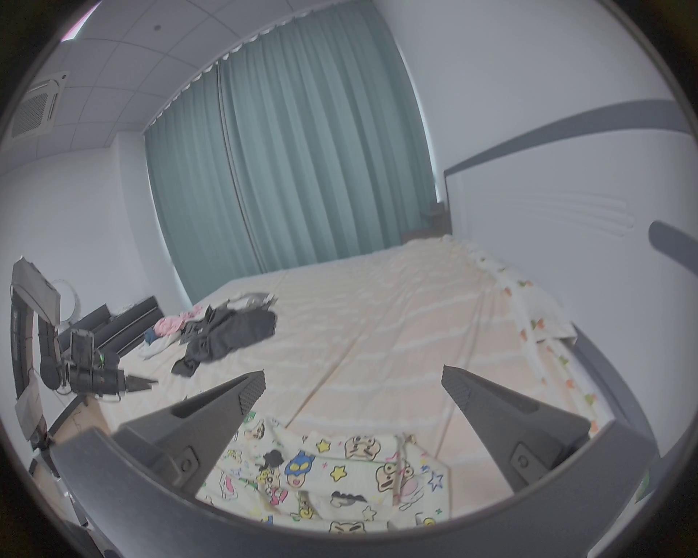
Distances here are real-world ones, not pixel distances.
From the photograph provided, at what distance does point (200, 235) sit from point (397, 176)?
7.221 feet

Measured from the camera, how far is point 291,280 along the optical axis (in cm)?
121.0

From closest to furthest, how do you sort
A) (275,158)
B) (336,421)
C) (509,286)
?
1. (336,421)
2. (509,286)
3. (275,158)

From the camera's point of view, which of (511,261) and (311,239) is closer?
(511,261)

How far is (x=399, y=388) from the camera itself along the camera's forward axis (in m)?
0.306

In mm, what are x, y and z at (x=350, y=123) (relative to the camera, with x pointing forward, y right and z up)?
(1236, 18, 1241)

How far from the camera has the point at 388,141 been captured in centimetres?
127.6

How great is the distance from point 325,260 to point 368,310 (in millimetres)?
1198

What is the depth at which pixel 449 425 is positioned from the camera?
21.7 centimetres

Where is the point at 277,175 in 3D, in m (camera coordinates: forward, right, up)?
(1.484, -0.631, 0.919)

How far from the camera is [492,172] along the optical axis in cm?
51.2

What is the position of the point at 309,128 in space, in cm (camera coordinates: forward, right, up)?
(128.6, -32.4, 124.9)

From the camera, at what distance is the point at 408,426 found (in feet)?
0.795

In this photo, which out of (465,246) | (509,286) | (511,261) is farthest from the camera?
(465,246)

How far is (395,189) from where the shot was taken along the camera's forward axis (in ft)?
4.766

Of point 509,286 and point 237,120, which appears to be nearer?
point 509,286

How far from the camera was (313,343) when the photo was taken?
0.527 metres

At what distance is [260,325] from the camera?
0.654m

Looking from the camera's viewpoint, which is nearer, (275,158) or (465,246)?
(465,246)

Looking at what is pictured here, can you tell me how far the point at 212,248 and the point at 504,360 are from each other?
8.193 feet

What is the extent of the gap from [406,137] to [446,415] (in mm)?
1698

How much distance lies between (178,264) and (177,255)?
0.123 metres

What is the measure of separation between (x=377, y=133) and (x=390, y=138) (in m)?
0.112
